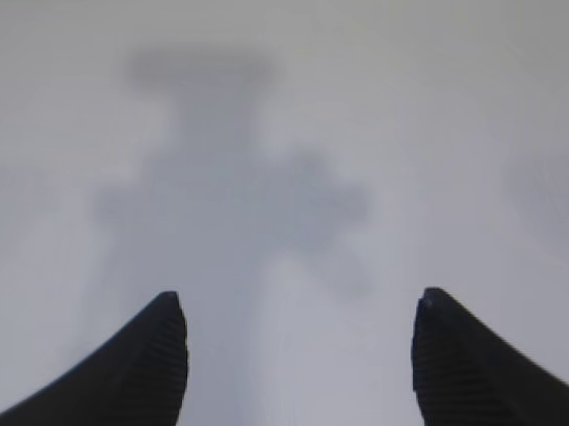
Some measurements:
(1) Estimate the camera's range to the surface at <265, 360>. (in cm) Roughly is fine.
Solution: The surface at <265, 360> sits about 32 centimeters away.
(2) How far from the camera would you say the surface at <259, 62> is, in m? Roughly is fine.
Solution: It's roughly 0.35 meters from the lens.
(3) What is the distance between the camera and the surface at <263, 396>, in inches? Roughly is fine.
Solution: The camera is 12 inches from the surface at <263, 396>.
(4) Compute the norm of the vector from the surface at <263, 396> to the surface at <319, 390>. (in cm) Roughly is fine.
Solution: 3 centimeters or so.
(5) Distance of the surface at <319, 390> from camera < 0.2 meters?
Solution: no
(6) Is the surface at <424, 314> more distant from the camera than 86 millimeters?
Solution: yes
